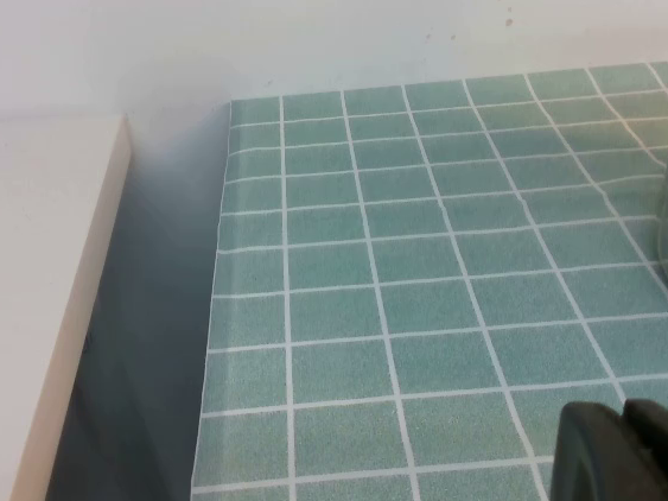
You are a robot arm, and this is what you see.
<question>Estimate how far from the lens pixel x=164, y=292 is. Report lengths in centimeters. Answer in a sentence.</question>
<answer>In camera coordinates, pixel x=164, y=292 has a depth of 69.2 cm.</answer>
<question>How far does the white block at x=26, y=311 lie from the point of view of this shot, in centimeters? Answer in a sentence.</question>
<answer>The camera sees the white block at x=26, y=311 at a depth of 40.4 cm.</answer>
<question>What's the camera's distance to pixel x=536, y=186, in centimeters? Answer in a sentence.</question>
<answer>Pixel x=536, y=186 appears at a camera distance of 45.7 cm.</answer>
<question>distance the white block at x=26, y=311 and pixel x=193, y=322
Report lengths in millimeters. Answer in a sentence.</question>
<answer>Measured in 3D, the distance from the white block at x=26, y=311 to pixel x=193, y=322 is 316 mm.</answer>
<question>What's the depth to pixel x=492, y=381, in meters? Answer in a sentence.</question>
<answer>Relative to the camera, pixel x=492, y=381 sits at a depth of 0.331 m.</answer>
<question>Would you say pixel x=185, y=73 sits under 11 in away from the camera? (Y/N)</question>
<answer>N</answer>
